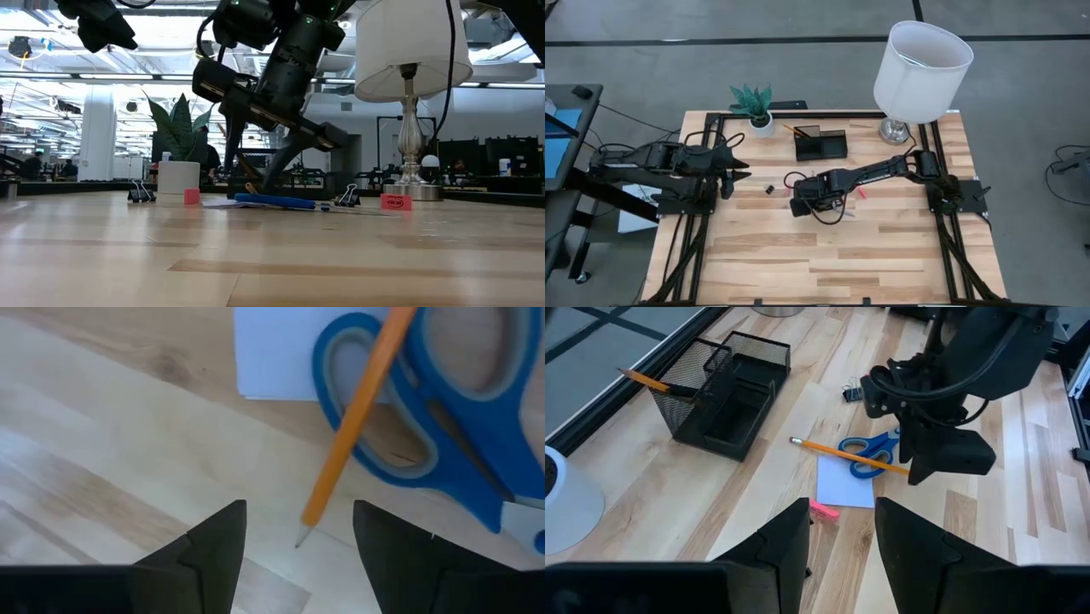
Question: Horizontal and vertical move so the jaws point at the binder clip at (852,392)?
Answer: That's 44 millimeters to the right and 8 millimeters up.

Question: what's the forward distance to the binder clip at (852,392) from the fingertips along the tool axis
Answer: Estimated 389 millimeters.

